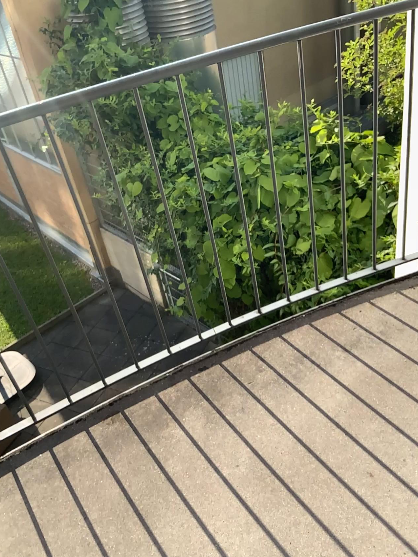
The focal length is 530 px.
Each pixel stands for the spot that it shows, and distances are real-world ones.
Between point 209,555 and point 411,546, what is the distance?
509 mm

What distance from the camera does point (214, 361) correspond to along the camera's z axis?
195cm

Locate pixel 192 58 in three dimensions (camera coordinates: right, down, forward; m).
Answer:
(-0.05, -0.61, 1.46)

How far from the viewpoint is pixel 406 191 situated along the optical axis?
2243 millimetres

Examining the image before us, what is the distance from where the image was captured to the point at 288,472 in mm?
1541

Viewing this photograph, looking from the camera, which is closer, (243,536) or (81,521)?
(243,536)

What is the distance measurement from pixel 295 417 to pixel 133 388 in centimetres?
60

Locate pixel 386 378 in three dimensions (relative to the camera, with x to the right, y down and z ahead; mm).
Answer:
(588, 332, 1747)

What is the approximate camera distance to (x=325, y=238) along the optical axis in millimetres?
4208

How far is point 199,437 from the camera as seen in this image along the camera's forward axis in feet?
5.53

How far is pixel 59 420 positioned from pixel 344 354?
40.1 inches

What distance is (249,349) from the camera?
196cm

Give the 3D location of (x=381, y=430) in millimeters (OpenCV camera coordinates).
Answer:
(521, 458, 1595)

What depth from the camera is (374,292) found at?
2.08 meters

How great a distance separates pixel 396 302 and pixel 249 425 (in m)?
0.78

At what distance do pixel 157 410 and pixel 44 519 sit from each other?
467 millimetres

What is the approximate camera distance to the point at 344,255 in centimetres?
413

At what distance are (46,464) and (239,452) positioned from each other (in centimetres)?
61

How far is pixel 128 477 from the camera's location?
5.29 feet
